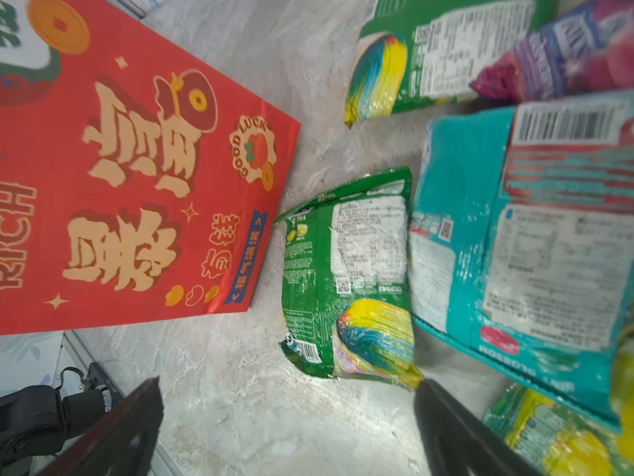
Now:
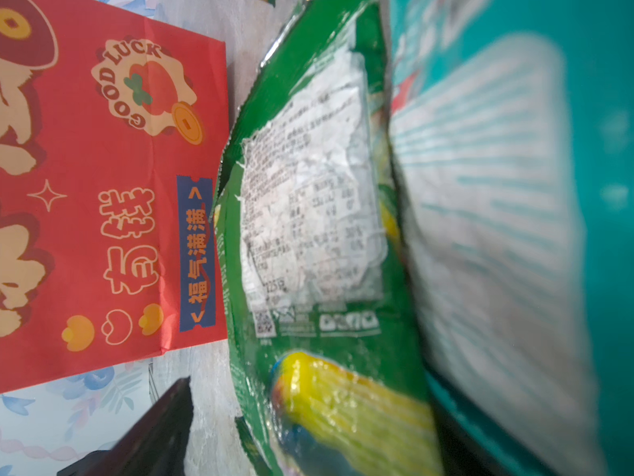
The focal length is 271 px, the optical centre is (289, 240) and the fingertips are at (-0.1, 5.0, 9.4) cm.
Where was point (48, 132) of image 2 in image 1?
[200, 173]
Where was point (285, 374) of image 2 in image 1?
[354, 308]
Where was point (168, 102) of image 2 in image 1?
[262, 162]
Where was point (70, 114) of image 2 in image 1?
[213, 163]
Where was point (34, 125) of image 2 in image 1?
[195, 168]
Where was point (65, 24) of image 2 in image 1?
[223, 103]
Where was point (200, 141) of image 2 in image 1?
[270, 189]
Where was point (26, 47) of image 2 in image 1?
[202, 117]
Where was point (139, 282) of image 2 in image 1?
[216, 271]
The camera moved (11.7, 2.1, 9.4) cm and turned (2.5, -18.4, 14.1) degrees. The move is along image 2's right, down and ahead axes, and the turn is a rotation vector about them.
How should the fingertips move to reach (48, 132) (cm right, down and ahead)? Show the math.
Same point in image 1: (200, 173)
Lens distortion: small
Without the rotation = (200, 173) rotated by (-2.5, 18.4, -14.1) degrees = (278, 201)
Disparity in x = 278 - 48 = 230 px
Pixels from centre = 278 - 289 = -11 px
Depth = (focal length * move right - pixels from centre * move ahead) / disparity = (271 * 11.7 - (-11) * 9.4) / 230 = (3170.7 - (-103.4)) / 230 = 3274.1 / 230 = 14.2 cm
Right of the camera: about -12.7 cm
Down from the camera: about -5.3 cm
From the fingertips = (right, down, depth) - fingertips = (-12.7, -5.3, 14.2) - (-0.1, 5.0, 9.4) = (-12.6, -10.3, 4.8) cm
Would closing now pinch that exact spot? no
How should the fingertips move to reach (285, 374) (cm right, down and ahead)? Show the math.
Same point in image 1: (354, 308)
Lens distortion: small
Without the rotation = (354, 308) rotated by (-2.5, 18.4, -14.1) degrees = (478, 300)
Disparity in x = 478 - 285 = 193 px
Pixels from centre = 478 - 289 = 189 px
Depth = (focal length * move right - pixels from centre * move ahead) / disparity = (271 * 11.7 - 189 * 9.4) / 193 = (3170.7 - 1776.6) / 193 = 1394.1 / 193 = 7.2 cm
Right of the camera: about -0.1 cm
Down from the camera: about 3.3 cm
From the fingertips = (right, down, depth) - fingertips = (-0.1, 3.3, 7.2) - (-0.1, 5.0, 9.4) = (0.0, -1.7, -2.2) cm
Would closing now pinch that exact spot? no
